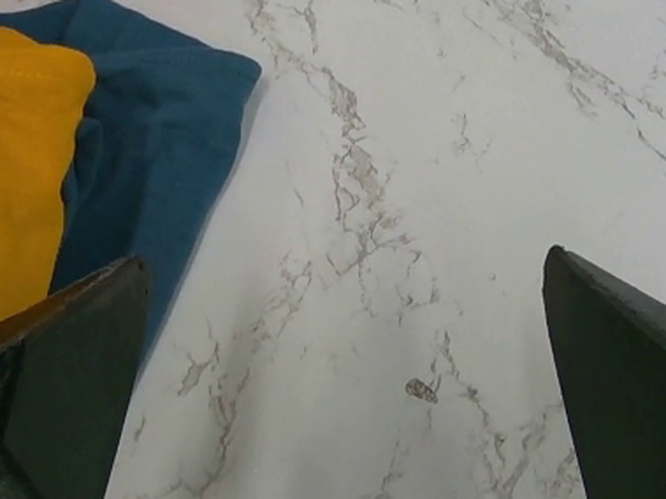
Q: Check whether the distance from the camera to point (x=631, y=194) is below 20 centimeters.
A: Nope
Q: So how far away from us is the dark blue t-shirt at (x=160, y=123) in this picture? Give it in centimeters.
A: 24.1 centimeters
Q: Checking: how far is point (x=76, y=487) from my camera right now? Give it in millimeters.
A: 115 millimeters
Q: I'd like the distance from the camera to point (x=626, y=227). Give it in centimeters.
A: 24.6 centimeters
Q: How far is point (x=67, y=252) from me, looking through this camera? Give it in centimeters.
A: 22.4 centimeters
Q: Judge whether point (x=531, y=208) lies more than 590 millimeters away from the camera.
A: Nope
